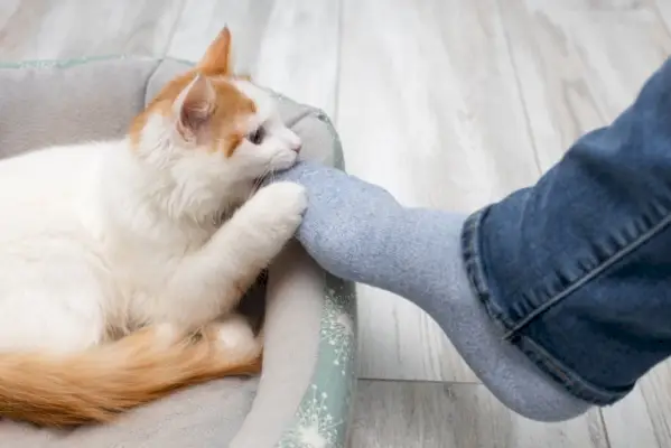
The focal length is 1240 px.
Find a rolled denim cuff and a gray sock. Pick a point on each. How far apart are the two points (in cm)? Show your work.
Rolled denim cuff: pixel (513, 319), depth ≈ 79.4 cm
Gray sock: pixel (420, 277), depth ≈ 84.0 cm
Offset across the image ≈ 6.2 cm
Depth offset = 84.0 − 79.4 = 4.6 cm
Distance = √(offset across the image² + depth offset²) = √(6.2² + 4.6²) = 7.7 cm
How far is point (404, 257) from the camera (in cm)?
83.8
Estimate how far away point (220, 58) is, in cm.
92.5
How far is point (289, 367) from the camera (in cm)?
83.7
